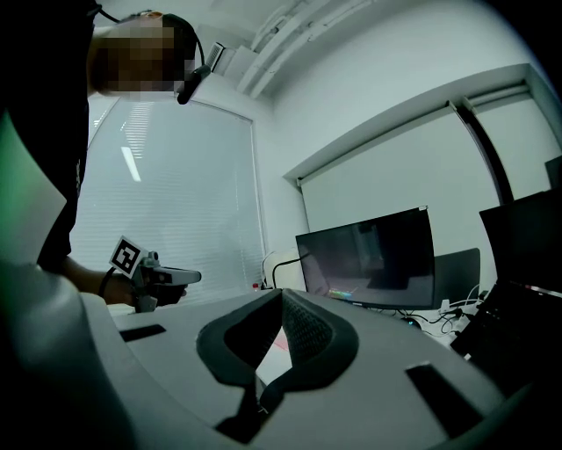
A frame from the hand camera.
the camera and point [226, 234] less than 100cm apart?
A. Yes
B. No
A.
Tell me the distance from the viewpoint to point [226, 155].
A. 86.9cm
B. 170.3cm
A.
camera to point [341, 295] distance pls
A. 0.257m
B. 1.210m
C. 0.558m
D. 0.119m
C.
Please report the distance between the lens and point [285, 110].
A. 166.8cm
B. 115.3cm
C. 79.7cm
B.
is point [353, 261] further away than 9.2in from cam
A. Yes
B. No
A.
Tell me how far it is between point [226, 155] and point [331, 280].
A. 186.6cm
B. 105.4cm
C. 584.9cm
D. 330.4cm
B.
